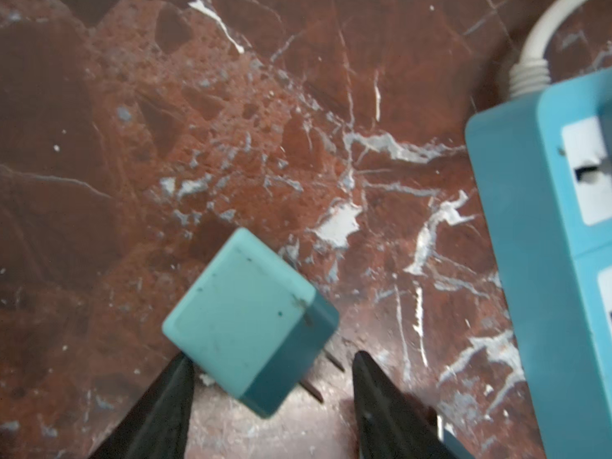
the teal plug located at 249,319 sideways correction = left: 0.7 centimeters
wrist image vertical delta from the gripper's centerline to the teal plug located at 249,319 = up: 2.0 centimeters
